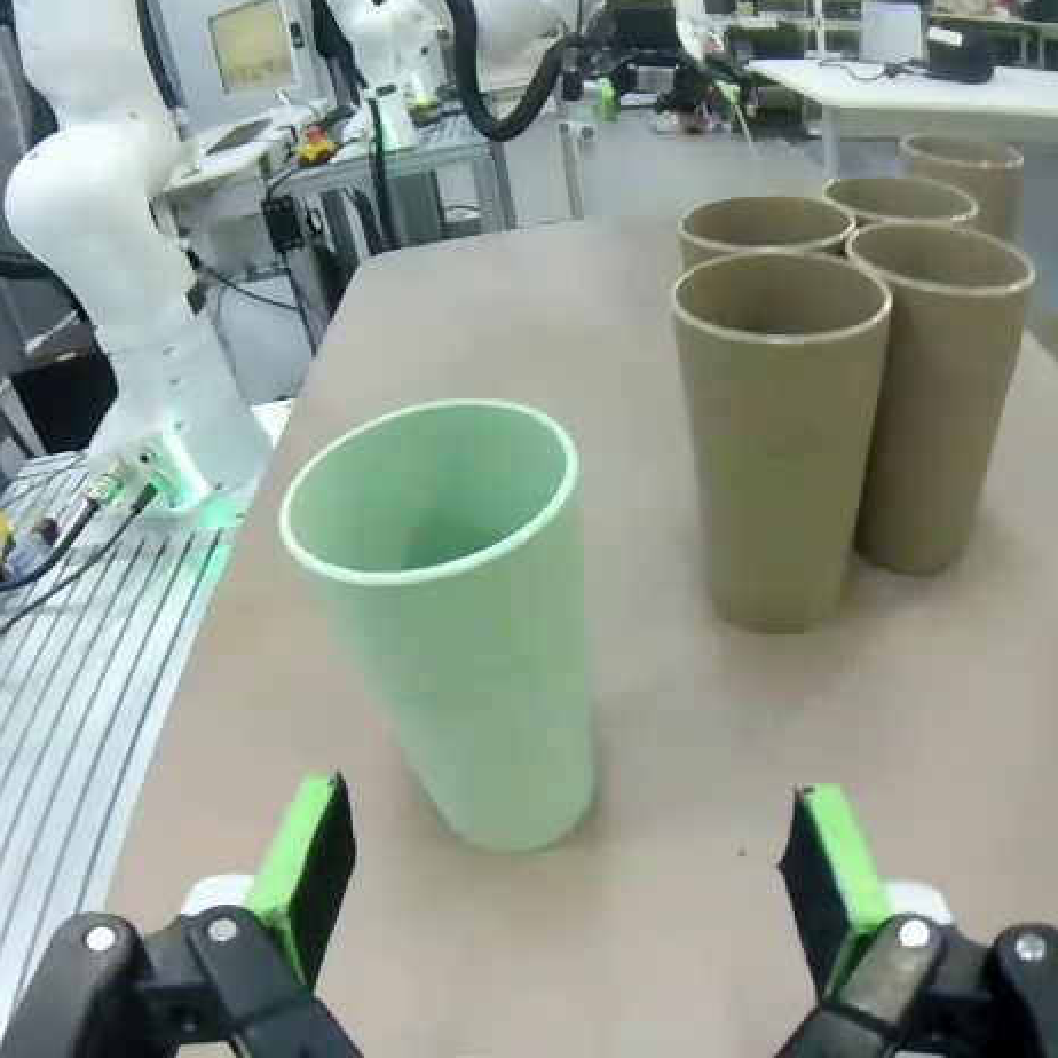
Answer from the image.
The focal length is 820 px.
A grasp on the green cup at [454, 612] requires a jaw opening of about 74 mm.
